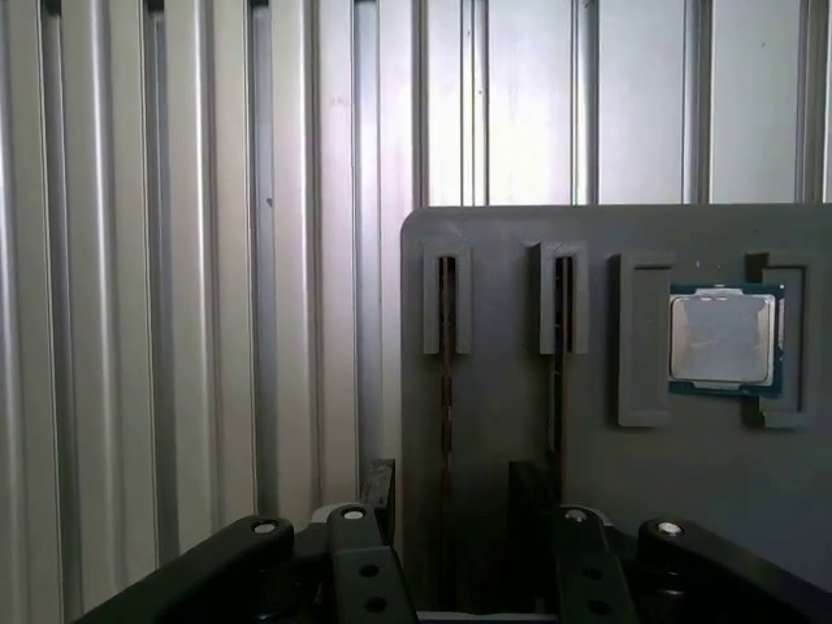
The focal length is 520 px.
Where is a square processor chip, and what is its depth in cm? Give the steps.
Location: (726, 328)
Edge pixels: (723, 394), (727, 285)
Span in pixels = sqrt((727 - 723)^2 + (394 - 285)^2) = 109 px
Real span: about 3.6 cm
Depth = focal length * real span / span in pixels = 520 * 3.6 / 109 = 17.2 cm
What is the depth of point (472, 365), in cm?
18.1
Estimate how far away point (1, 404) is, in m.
0.197
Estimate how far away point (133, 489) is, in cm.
19.5
